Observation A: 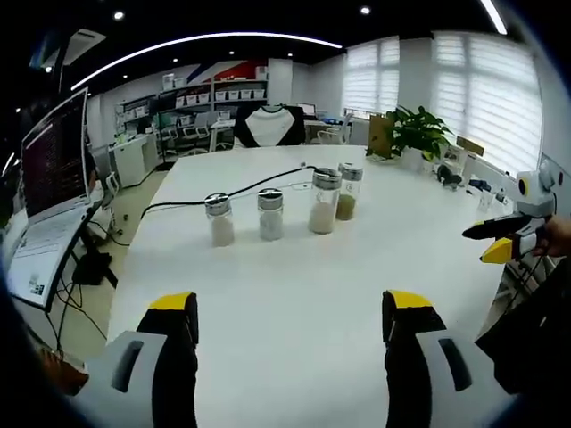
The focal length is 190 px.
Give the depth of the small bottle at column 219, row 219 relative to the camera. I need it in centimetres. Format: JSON {"answer_cm": 30.3}
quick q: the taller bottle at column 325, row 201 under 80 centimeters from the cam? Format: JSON {"answer": true}
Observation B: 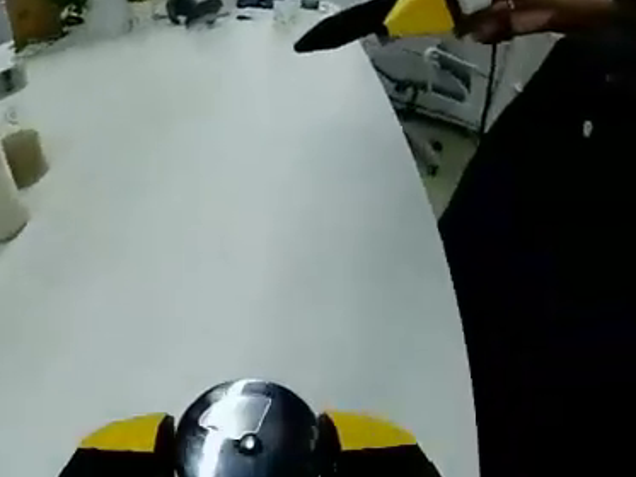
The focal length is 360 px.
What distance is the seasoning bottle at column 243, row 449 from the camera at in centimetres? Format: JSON {"answer_cm": 9.2}
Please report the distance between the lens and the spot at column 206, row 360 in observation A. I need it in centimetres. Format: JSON {"answer_cm": 15.1}
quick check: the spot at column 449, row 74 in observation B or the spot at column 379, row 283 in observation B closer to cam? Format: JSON {"answer": "spot at column 379, row 283 in observation B"}
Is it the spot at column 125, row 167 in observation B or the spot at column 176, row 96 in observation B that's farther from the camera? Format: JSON {"answer": "spot at column 176, row 96 in observation B"}
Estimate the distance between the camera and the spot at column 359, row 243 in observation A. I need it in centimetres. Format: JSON {"answer_cm": 35.2}
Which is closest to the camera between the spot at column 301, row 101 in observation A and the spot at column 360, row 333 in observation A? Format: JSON {"answer": "spot at column 360, row 333 in observation A"}
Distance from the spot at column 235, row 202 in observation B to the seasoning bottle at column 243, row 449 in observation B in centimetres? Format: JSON {"answer_cm": 22.4}
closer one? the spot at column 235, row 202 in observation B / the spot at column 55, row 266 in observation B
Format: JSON {"answer": "spot at column 55, row 266 in observation B"}
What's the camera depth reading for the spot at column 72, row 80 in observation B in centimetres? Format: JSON {"answer_cm": 46.4}
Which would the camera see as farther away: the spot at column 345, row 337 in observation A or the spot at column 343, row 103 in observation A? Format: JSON {"answer": "spot at column 343, row 103 in observation A"}
